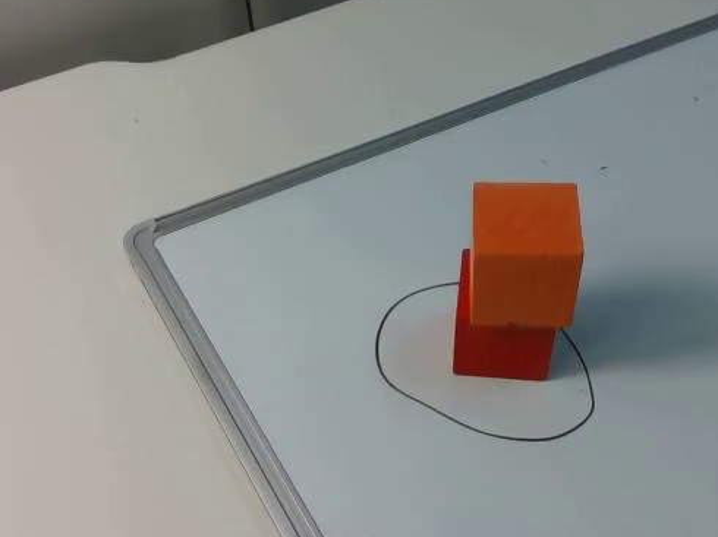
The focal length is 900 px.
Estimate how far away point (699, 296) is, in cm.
52.0
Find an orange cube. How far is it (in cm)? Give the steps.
Position in the image: (528, 246)
Opposite edges: (526, 183), (526, 325)
Span in the image = 325 - 183 = 142 px
True span ~ 6.9 cm
Depth = focal length * true span / span in the image = 900 * 6.9 / 142 = 43.7 cm
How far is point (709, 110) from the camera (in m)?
0.639
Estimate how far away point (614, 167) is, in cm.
60.2
